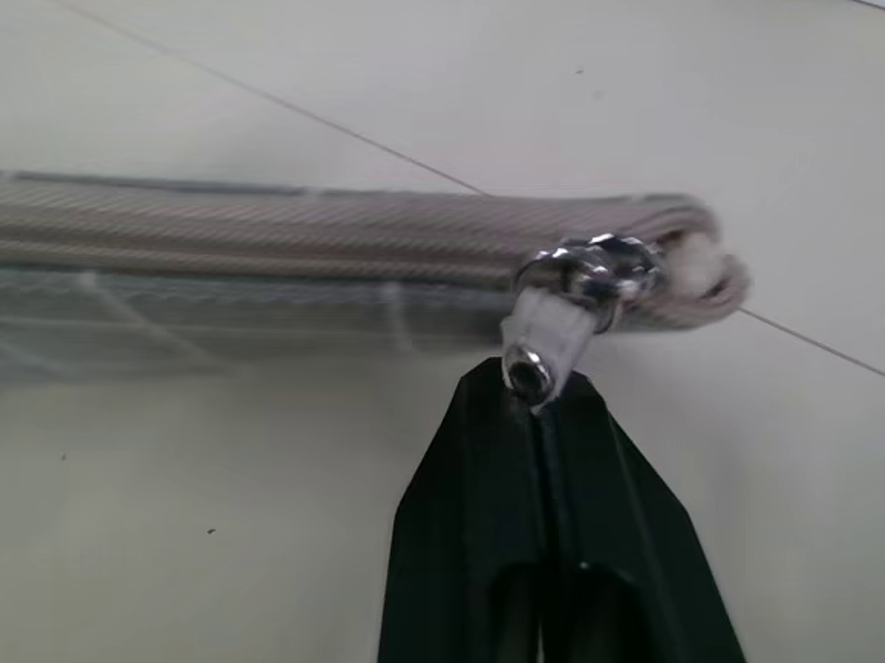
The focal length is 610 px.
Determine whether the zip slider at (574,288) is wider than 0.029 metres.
no
